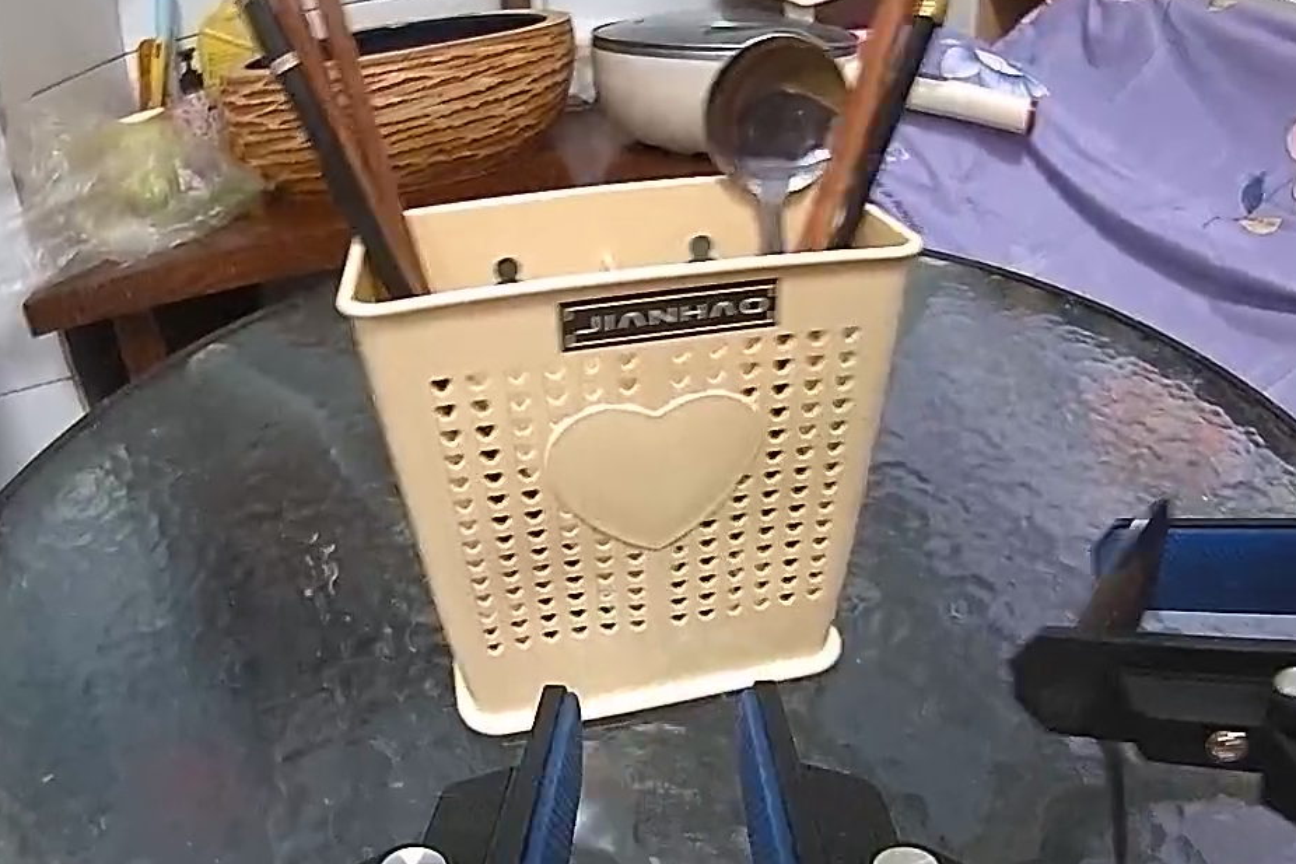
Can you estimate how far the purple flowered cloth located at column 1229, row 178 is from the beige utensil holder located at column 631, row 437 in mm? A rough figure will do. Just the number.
856

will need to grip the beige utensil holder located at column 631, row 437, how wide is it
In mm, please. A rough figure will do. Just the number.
130

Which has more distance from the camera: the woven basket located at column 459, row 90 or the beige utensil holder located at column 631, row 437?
woven basket

